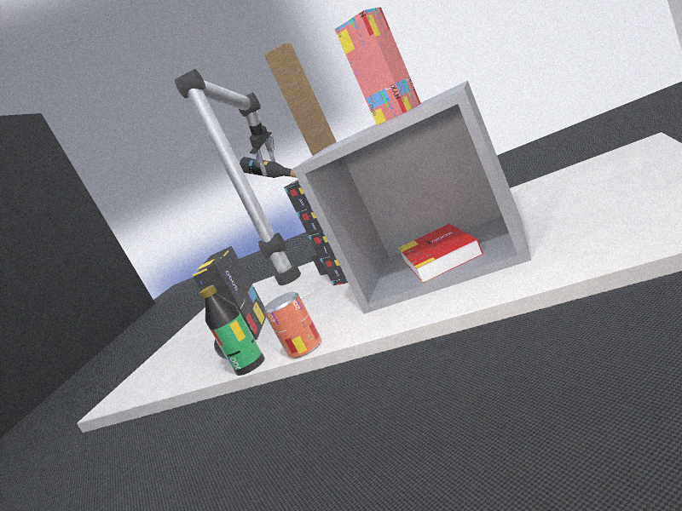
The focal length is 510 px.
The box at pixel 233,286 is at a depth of 46.4 inches.
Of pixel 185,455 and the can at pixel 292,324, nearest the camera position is the can at pixel 292,324.
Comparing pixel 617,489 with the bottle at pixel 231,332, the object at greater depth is pixel 617,489.
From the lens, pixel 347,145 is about 35.9 inches away.
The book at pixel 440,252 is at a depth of 39.5 inches.
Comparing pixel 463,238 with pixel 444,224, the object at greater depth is pixel 444,224.
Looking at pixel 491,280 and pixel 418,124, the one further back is pixel 418,124.
